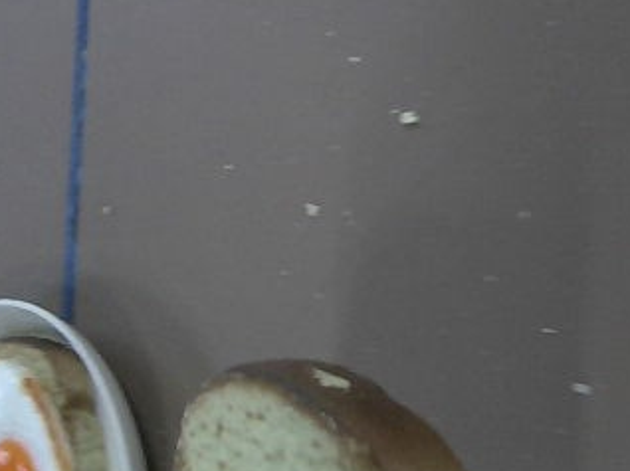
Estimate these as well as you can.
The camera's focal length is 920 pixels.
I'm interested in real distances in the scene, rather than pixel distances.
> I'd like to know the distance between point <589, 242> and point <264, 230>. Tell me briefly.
Approximately 14.4 centimeters.
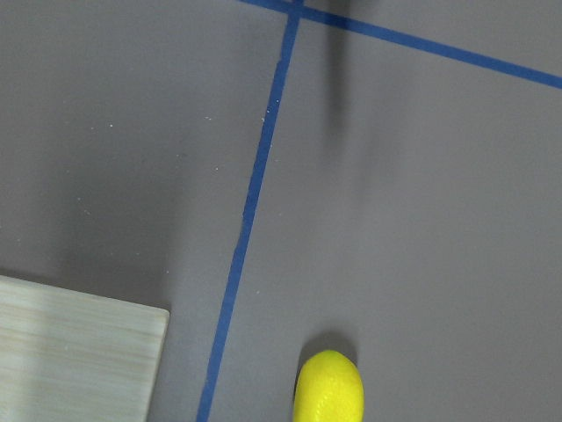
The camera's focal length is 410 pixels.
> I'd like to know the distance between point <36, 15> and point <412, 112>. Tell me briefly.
Approximately 31.5 centimeters.
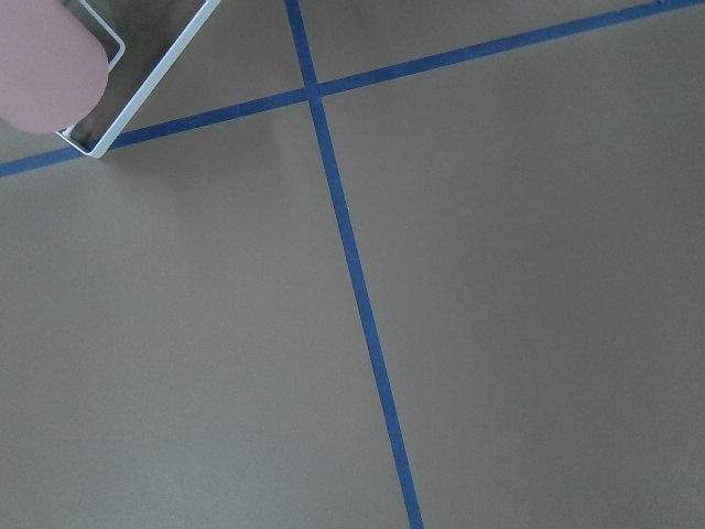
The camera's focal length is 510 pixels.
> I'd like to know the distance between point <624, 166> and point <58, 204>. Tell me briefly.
Approximately 42.7 centimeters.
